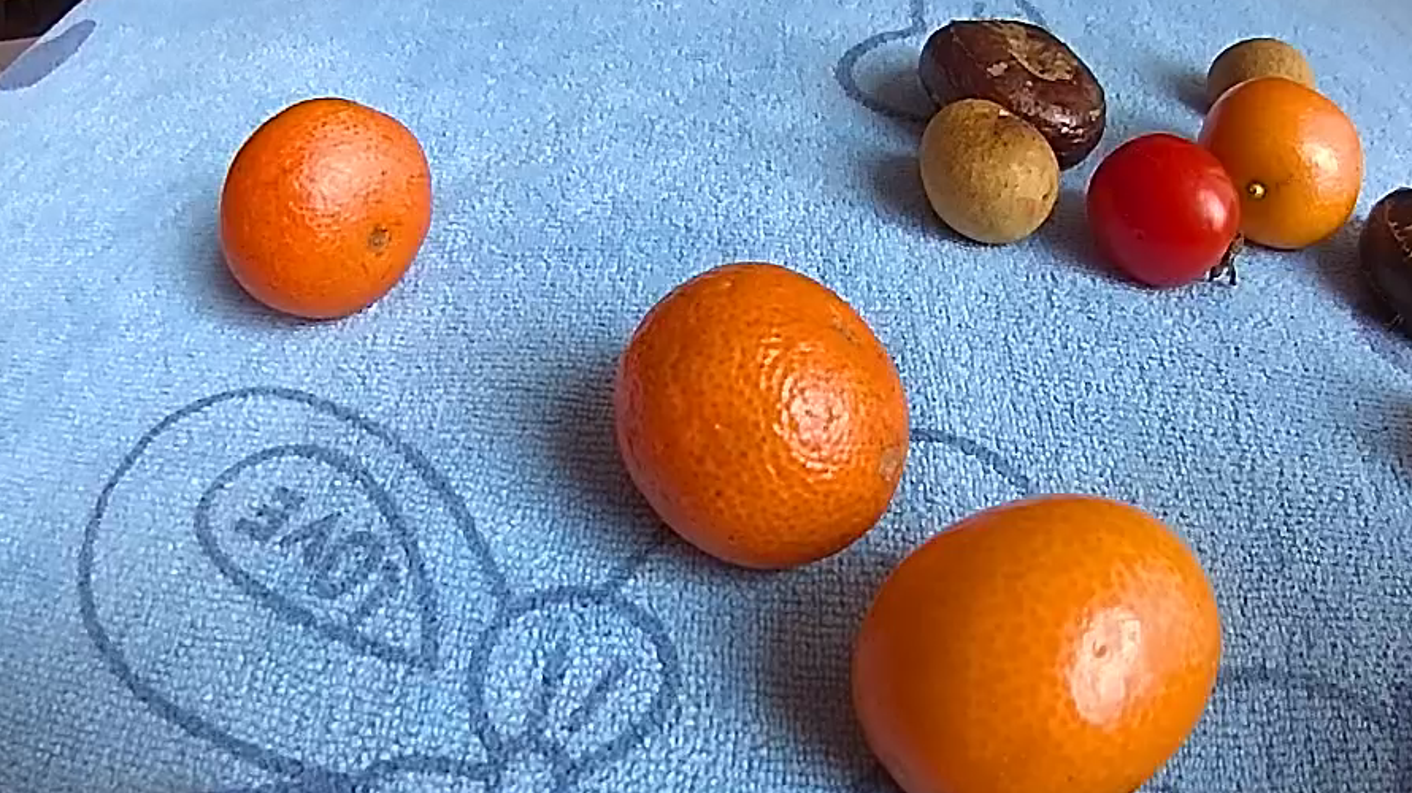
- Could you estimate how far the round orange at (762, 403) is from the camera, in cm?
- 11.1 cm
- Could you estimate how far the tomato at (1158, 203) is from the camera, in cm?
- 15.3 cm
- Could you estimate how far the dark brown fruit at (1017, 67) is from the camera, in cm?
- 17.4 cm
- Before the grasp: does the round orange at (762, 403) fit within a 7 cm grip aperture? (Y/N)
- Y
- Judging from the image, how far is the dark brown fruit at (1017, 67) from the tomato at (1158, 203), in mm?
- 45 mm
